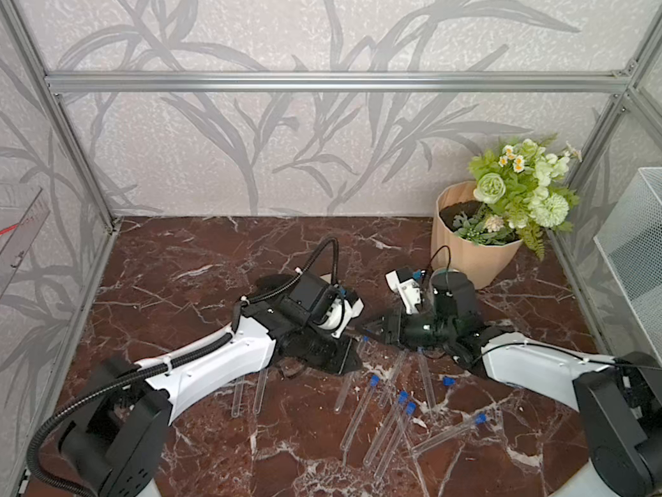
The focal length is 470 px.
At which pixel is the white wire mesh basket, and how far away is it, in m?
(643, 241), 1.045 m
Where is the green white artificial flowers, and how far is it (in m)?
(513, 206), 0.882 m
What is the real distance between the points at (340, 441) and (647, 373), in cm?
52.2
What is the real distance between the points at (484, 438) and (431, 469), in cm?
11.9
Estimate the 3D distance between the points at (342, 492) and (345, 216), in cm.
68.3
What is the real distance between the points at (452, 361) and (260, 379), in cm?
39.7
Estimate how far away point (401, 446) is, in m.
0.86
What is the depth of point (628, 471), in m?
0.46
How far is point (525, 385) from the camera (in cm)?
60.9
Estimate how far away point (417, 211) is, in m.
1.26
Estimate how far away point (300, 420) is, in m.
0.90
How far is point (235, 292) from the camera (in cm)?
108.9
